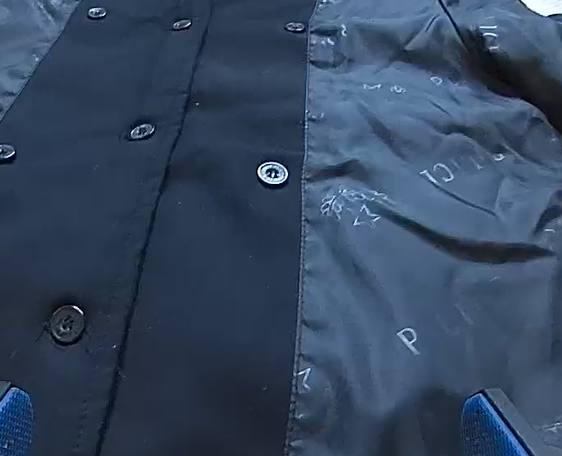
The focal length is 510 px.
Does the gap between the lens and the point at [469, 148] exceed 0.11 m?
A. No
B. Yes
B. Yes
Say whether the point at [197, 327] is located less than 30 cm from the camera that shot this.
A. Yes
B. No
A. Yes
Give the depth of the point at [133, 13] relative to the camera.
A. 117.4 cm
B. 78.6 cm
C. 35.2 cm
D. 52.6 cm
C. 35.2 cm
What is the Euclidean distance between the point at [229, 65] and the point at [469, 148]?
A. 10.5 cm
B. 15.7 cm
B. 15.7 cm
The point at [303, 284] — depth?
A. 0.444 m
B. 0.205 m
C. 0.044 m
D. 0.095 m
B. 0.205 m
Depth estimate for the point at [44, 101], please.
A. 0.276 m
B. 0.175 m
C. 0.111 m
A. 0.276 m
